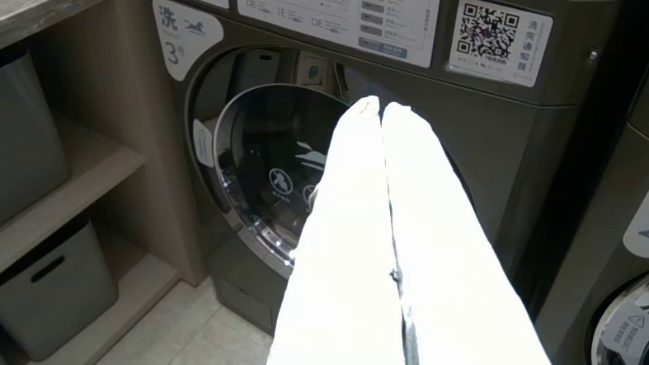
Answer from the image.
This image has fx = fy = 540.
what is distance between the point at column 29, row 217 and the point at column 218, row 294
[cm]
Approx. 51.7 cm
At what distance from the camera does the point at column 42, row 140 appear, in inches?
Approx. 39.5 in
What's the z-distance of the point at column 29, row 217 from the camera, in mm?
Approx. 1052 mm
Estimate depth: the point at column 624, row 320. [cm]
Approx. 72.5 cm
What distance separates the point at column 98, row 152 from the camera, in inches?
Approx. 46.8 in
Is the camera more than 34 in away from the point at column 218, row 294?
Yes
